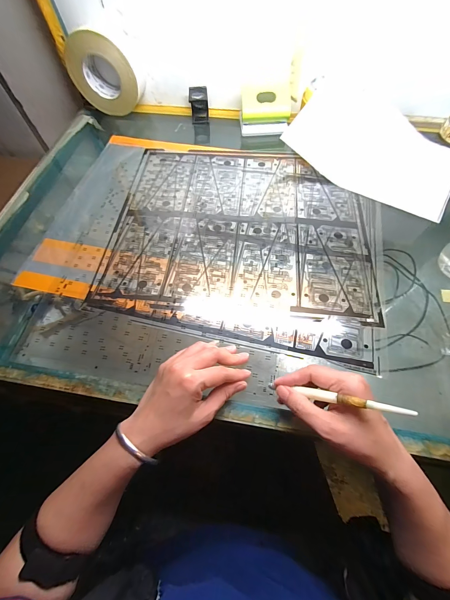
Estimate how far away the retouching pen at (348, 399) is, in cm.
25.2
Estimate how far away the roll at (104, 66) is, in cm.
54.3
